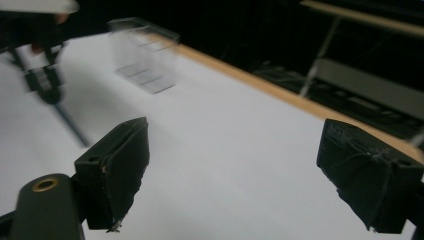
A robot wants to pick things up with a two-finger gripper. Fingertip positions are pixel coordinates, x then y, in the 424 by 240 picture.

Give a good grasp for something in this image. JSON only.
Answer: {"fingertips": [[50, 133], [85, 125]]}

